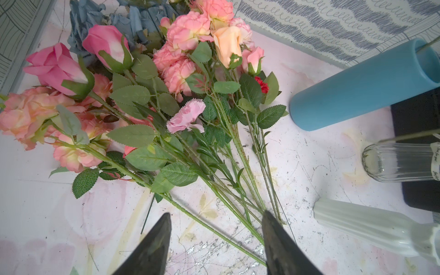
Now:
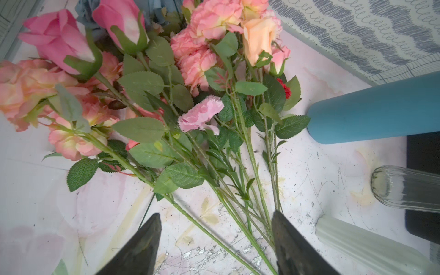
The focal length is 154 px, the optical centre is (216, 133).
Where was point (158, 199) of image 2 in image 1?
[158, 201]
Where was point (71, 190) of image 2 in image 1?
[76, 197]
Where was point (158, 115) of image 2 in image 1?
[148, 122]
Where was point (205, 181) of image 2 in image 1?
[199, 177]
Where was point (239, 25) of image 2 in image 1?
[210, 34]
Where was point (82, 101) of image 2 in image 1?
[80, 118]
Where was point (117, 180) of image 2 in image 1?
[118, 187]
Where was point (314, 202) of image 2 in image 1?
[309, 187]
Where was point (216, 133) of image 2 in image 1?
[202, 130]
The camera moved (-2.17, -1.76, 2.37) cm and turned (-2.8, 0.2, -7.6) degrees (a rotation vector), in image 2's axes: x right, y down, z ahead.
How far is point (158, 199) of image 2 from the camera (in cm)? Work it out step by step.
In image 1: (158, 201)
Lens distortion: small, but non-square pixels can throw off triangulation
Estimated depth: about 25.5 cm
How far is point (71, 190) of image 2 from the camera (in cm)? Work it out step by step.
In image 1: (76, 197)
Lens distortion: small
Corrected for the turn = (76, 197) rotated by (2.8, -0.2, 7.6) degrees = (71, 170)
Disparity in y = 170 - 190 = -20 px
Pixels from centre = 170 - 133 = 37 px
Depth = (focal length * move down - pixels from centre * move ahead) / disparity = (154 * (-1.76) - 37 * 2.37) / (-20) = (-271.04 - 87.69) / (-20) = -358.73 / (-20) = 17.9 cm
